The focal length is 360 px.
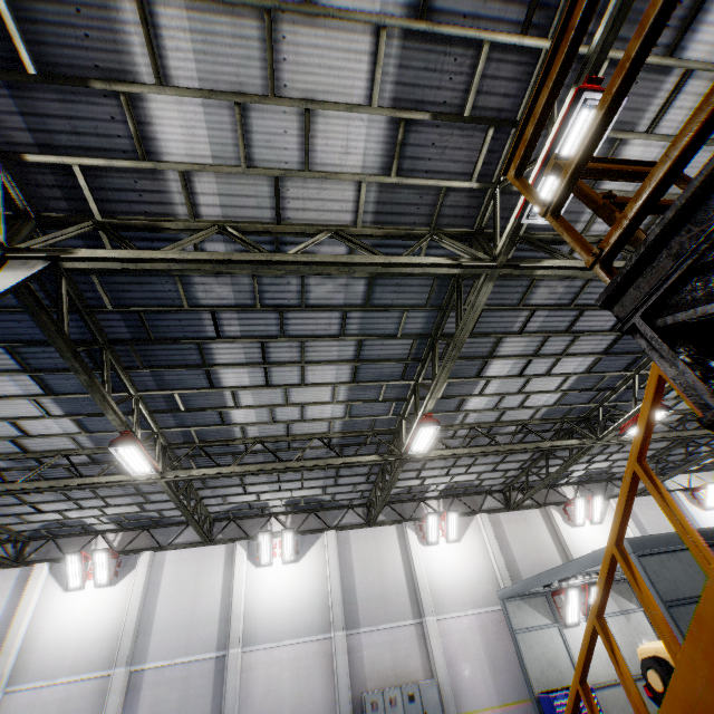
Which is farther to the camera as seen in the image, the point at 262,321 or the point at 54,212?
the point at 262,321

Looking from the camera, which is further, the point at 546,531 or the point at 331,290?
the point at 546,531

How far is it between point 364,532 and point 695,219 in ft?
60.8

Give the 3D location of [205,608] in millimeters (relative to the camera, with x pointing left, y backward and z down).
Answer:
(6252, -14766, 10405)

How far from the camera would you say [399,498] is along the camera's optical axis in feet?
60.6

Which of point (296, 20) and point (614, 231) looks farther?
point (296, 20)

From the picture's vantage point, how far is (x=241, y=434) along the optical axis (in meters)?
11.4

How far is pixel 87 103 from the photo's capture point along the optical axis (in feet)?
15.5

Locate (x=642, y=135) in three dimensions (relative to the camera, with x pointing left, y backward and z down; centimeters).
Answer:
(-476, -596, -370)

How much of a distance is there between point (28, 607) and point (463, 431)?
1830 centimetres

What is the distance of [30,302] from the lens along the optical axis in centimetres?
553

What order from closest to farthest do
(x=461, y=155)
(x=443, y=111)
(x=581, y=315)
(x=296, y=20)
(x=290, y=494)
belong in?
(x=296, y=20) < (x=443, y=111) < (x=461, y=155) < (x=581, y=315) < (x=290, y=494)

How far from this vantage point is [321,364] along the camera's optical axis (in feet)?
30.6

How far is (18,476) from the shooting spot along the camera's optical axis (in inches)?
460

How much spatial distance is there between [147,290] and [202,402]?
3.93 metres

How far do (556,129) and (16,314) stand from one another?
9.87 metres

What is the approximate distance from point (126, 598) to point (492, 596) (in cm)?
1575

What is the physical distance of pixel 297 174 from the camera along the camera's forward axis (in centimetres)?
568

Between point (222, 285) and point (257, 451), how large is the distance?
7.20 meters

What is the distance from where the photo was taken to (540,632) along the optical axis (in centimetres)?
1394

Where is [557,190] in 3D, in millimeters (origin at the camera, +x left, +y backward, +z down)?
(-1113, -1983, -927)

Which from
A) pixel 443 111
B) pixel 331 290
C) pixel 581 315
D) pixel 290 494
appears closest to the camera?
pixel 443 111

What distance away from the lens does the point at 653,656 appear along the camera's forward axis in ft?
34.9
